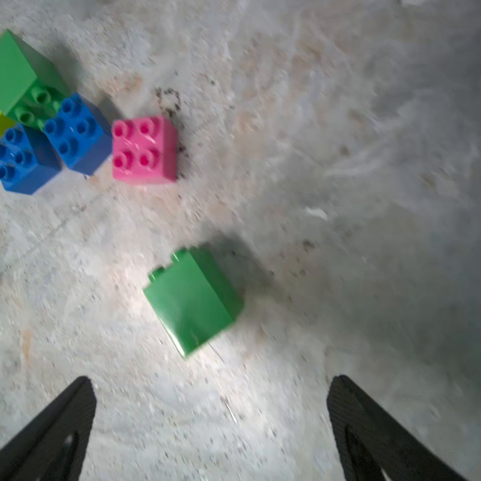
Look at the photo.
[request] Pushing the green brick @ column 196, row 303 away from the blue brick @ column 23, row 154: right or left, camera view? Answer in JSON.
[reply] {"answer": "right"}
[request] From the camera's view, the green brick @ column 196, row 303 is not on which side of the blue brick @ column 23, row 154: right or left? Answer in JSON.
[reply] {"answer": "left"}
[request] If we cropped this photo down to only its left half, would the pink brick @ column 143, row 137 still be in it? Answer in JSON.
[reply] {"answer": "yes"}
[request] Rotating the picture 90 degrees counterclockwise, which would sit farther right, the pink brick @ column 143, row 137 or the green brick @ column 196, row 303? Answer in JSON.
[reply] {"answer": "the green brick"}
